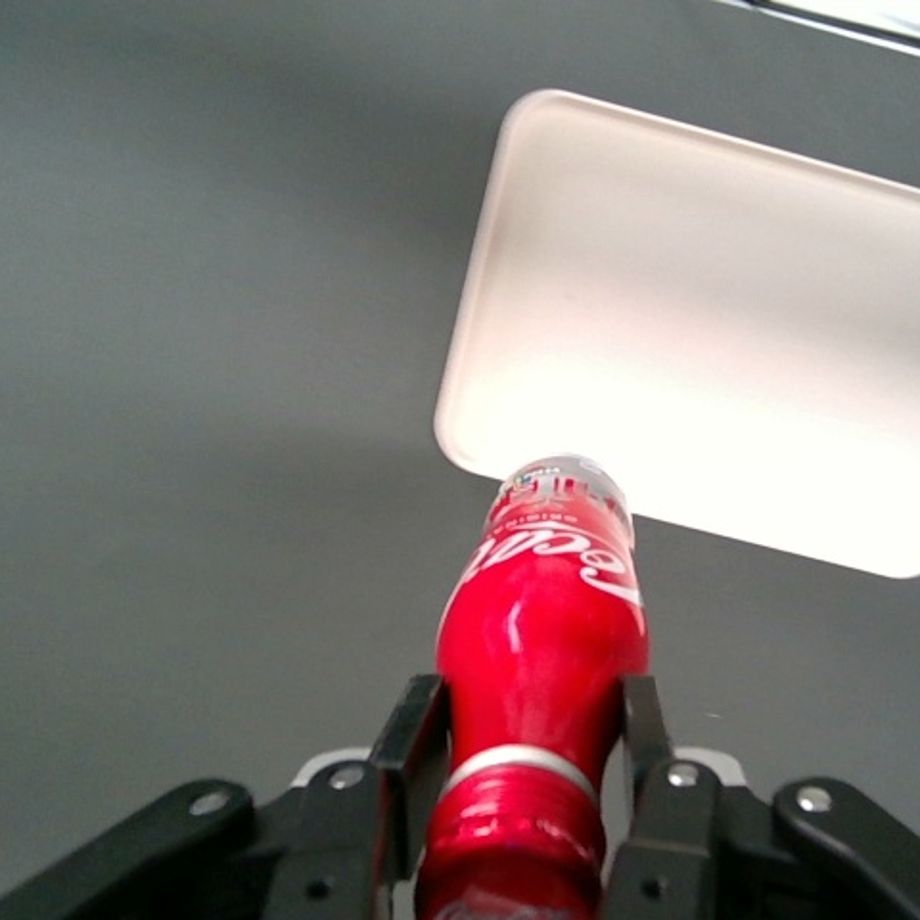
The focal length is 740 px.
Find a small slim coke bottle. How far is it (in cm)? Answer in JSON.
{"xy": [531, 690], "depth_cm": 13.1}
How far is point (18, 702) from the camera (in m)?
0.563
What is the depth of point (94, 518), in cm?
54.1
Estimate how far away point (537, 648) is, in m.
0.139
